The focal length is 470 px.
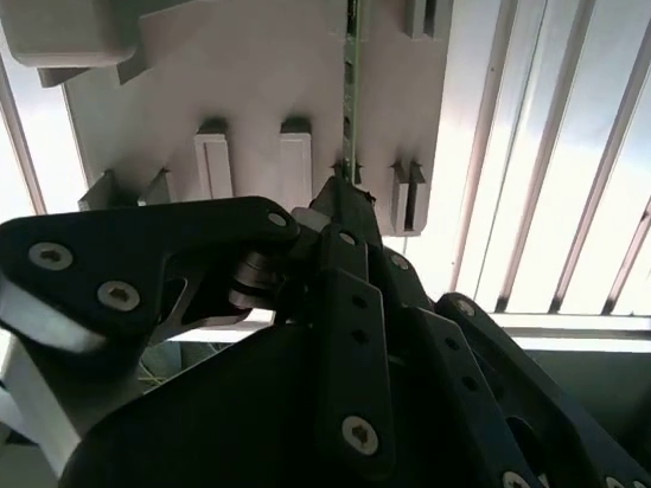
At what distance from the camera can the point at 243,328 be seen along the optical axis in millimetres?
360

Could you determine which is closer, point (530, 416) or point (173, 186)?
point (530, 416)

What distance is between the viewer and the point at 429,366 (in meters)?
0.091

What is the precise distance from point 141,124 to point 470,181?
0.199 m

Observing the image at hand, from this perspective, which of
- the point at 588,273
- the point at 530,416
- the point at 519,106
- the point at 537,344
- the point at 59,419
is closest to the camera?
the point at 59,419

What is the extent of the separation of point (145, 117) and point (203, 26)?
6.2 centimetres

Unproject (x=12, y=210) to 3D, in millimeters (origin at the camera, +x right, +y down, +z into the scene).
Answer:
(-205, -22, 299)

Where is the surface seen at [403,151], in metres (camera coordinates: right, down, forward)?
(0.045, -0.054, 0.274)

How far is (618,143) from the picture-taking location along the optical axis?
279 millimetres

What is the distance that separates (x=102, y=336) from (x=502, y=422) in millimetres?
66

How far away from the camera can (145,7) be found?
0.131 meters

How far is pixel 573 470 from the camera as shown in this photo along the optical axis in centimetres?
8.9

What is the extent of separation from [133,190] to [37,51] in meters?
0.179

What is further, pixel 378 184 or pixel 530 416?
pixel 378 184

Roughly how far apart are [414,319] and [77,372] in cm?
6.6

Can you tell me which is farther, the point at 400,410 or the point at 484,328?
the point at 484,328

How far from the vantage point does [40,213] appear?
302 mm

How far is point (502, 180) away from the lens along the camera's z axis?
0.959 ft

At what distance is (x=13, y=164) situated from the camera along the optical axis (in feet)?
0.924

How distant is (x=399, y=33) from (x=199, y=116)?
0.383 ft

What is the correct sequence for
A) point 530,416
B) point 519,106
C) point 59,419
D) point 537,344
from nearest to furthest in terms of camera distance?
point 59,419 → point 530,416 → point 519,106 → point 537,344

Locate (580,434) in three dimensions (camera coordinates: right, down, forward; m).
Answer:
(0.049, 0.037, 0.093)

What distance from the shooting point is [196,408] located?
6.7cm
